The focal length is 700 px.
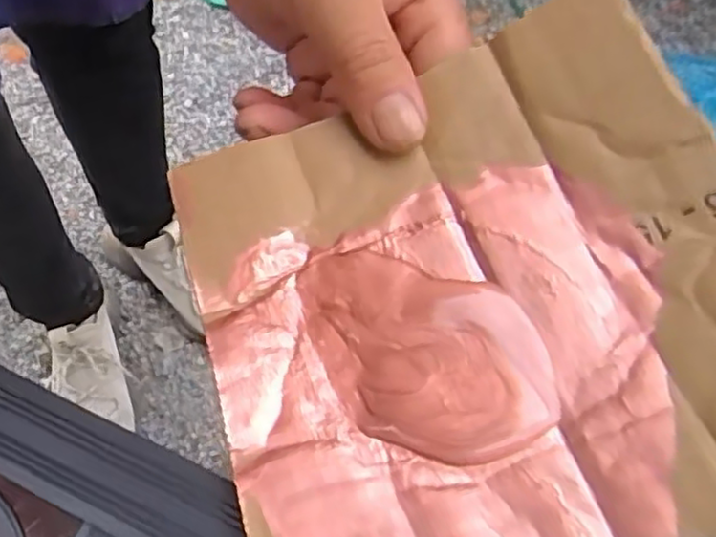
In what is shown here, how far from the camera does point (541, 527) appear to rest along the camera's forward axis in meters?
0.18

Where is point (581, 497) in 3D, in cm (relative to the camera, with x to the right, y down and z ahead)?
(5.5, 5.9, 18.7)

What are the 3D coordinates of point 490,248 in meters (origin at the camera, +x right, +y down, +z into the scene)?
(0.038, -0.005, 0.219)

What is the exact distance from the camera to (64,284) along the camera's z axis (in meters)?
0.71

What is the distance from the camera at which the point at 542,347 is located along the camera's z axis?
20.6cm

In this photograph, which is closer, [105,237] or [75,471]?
[75,471]

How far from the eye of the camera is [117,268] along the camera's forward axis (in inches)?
35.68

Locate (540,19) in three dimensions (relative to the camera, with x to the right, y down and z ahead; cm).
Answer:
(5.1, -7.2, 22.4)

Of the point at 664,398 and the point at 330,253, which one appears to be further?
the point at 330,253

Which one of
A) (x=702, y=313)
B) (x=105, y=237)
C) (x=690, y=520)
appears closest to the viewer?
(x=690, y=520)

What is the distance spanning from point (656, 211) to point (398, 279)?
0.07 meters

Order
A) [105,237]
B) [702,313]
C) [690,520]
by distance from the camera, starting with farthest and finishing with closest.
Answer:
[105,237]
[702,313]
[690,520]

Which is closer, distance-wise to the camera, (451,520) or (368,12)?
(451,520)

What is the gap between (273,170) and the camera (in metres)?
0.23

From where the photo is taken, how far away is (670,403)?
192 mm

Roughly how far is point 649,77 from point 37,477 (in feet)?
0.71

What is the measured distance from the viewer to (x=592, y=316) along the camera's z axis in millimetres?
206

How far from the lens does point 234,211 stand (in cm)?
22.3

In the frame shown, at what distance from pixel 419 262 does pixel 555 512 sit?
8.0 centimetres

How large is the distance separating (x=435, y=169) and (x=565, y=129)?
0.04 m

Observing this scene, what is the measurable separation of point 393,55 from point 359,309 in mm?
79

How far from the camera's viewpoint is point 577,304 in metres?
0.21

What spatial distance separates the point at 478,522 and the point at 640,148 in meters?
0.11
